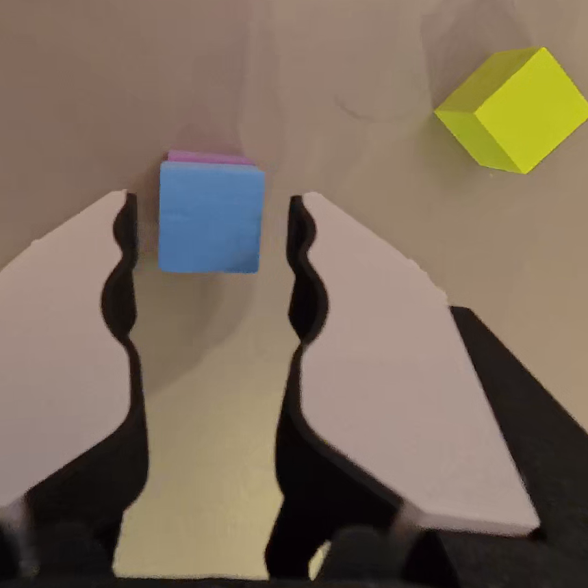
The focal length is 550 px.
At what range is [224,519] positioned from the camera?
8.62 inches

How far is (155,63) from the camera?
0.522ft

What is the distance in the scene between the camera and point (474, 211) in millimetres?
198

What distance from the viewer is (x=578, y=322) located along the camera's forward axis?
22.2cm

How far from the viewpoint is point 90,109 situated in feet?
0.523

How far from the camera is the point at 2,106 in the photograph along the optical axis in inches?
6.03

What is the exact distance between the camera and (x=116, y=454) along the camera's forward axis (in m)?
0.069
